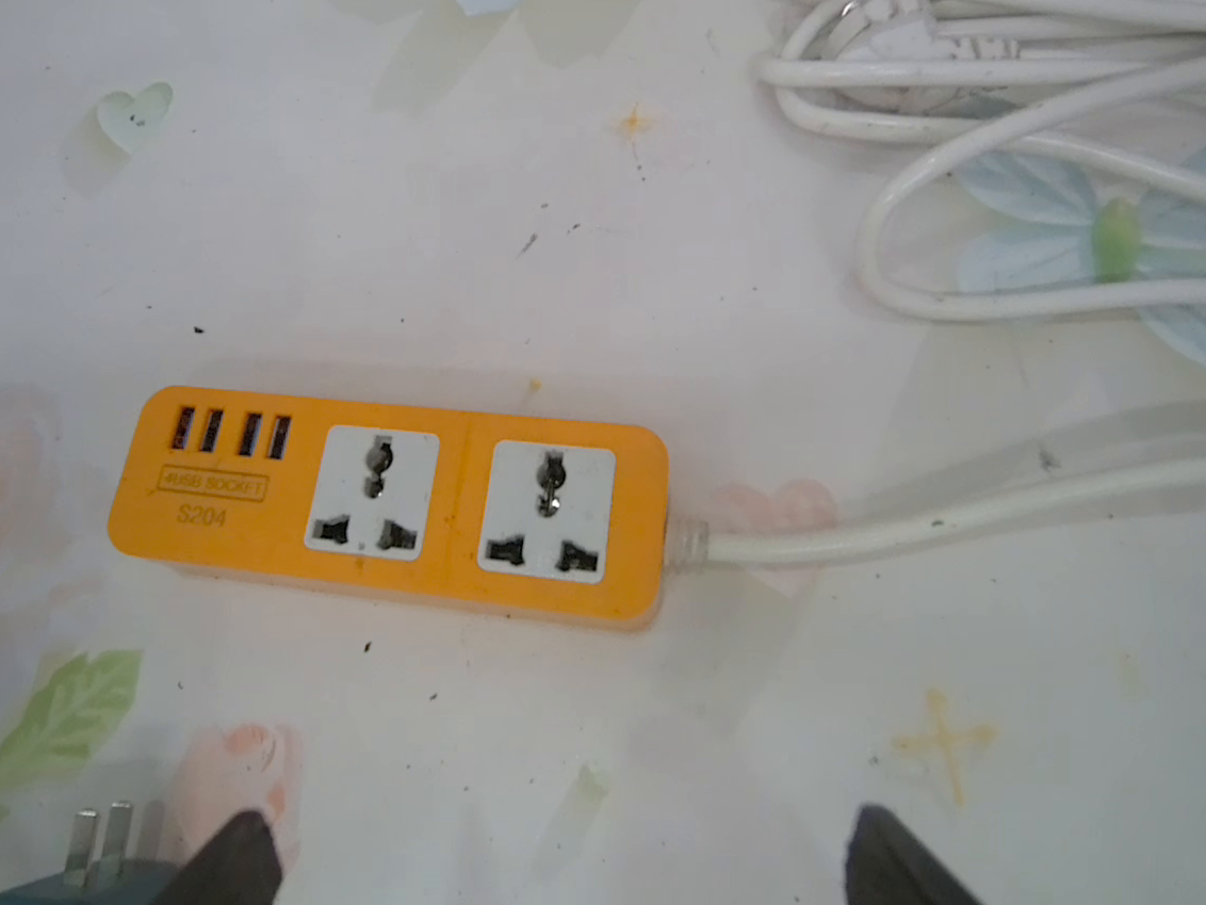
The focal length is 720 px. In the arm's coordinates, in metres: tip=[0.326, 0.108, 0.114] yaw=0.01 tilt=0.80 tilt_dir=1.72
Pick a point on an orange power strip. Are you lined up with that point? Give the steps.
Orange power strip: at (409, 501)
Where the gripper would land if lowered straight down: (618, 764)
Gap right in the picture ≈ -0.054 m
Gap up in the picture ≈ 0.064 m
Picture right, in the arm's axes = (cos(yaw), sin(yaw)) = (cos(0.01), sin(0.01)) = (1.000, 0.010)
Picture up, in the arm's axes = (-sin(yaw), cos(yaw)) = (-0.010, 1.000)
Move = gap right × picture right + gap up × picture up = -0.054 × (1.000, 0.010) + 0.064 × (-0.010, 1.000) = (-0.055, 0.063) m
New position = tip + move = (0.326, 0.108) + (-0.055, 0.063) = (0.271, 0.171) m
Length of the move = √((-0.055)² + 0.063²) = 0.084 m
Lined up (within 0.02 m)? 0.084 ≥ 0.02, so no
